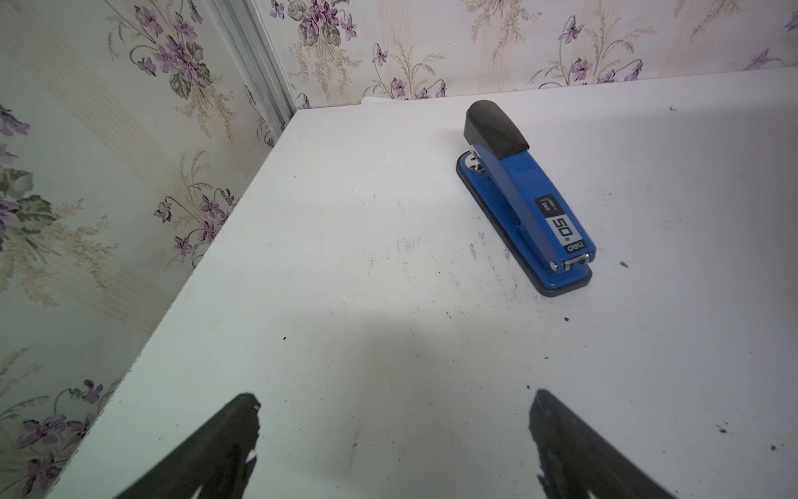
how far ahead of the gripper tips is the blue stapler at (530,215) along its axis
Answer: 11.0 centimetres
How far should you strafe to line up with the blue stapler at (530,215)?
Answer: 9.0 centimetres to the right
